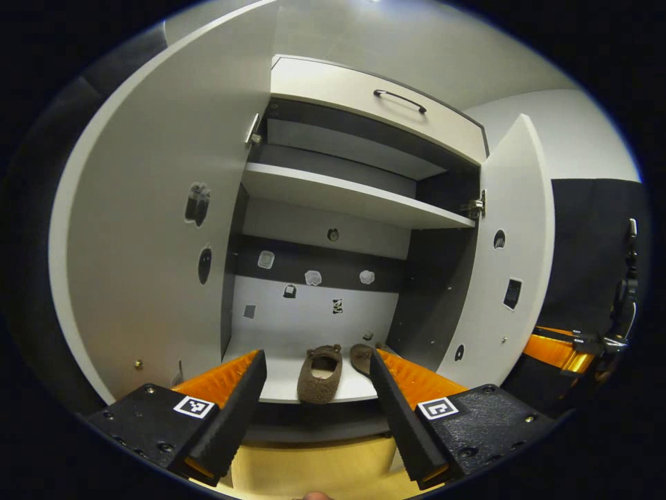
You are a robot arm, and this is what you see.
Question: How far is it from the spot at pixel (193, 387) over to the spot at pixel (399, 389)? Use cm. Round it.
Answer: 11 centimeters

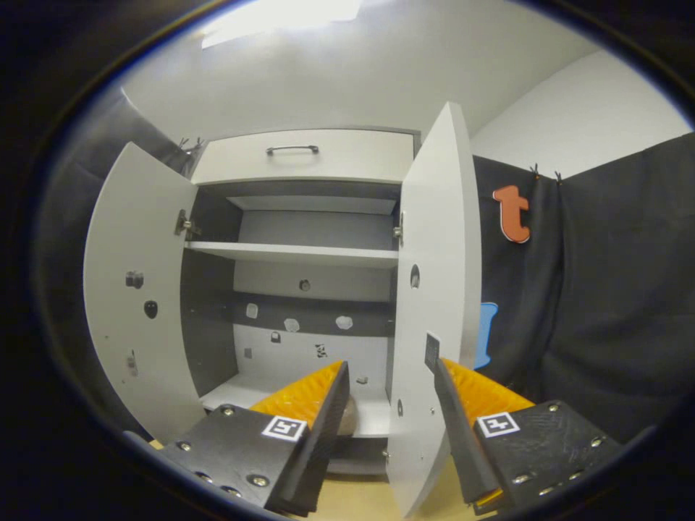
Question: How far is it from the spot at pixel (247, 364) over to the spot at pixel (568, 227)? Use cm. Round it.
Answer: 141 centimeters

